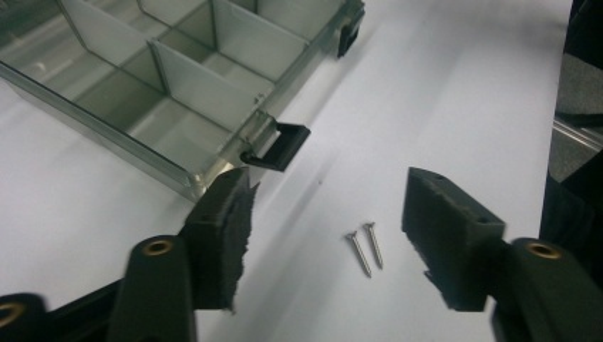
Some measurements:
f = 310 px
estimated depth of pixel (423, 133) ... 8.3 inches
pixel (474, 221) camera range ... 2.7 inches
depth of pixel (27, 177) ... 6.1 inches
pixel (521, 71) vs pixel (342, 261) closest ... Pixel (342, 261)
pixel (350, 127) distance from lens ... 7.9 inches
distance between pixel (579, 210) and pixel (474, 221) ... 13.1 inches
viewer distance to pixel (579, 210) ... 11.9 inches
